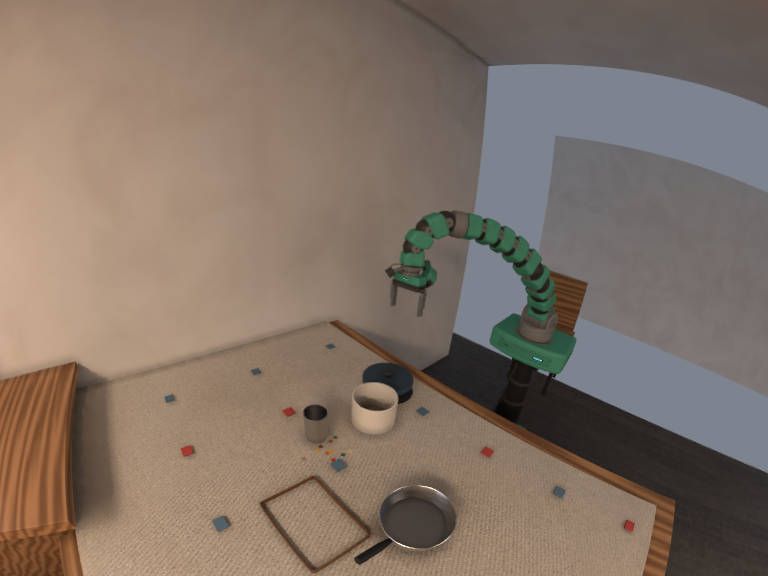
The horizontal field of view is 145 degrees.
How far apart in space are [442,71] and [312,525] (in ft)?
7.734

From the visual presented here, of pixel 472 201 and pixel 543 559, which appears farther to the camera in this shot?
pixel 472 201

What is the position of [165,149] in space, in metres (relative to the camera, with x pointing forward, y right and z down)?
(0.819, -0.790, -0.501)

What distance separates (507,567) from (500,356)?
2.594 meters

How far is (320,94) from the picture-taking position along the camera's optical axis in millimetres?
1174

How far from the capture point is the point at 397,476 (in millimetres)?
754

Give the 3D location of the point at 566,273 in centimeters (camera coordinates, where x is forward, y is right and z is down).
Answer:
(412.6, 283.0, -22.5)

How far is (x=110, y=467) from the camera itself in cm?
52.7

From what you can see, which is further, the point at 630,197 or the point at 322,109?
the point at 630,197

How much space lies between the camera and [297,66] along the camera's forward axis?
1.042 m

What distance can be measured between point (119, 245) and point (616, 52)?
277.0cm

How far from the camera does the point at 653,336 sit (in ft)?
10.449

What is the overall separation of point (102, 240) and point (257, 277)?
0.700 metres

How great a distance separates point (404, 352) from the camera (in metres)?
2.304

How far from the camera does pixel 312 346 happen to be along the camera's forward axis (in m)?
1.380

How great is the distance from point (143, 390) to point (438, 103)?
87.66 inches

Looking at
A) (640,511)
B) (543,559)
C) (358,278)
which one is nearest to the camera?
(543,559)

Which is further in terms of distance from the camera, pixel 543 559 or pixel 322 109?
pixel 322 109

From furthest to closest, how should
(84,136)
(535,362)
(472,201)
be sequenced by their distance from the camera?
(472,201), (535,362), (84,136)

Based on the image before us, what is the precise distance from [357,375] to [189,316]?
75.3 cm

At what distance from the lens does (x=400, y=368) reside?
1175 mm

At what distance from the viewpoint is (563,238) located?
13.334ft

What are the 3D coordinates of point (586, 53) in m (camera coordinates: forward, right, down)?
(1.260, 1.340, -1.552)
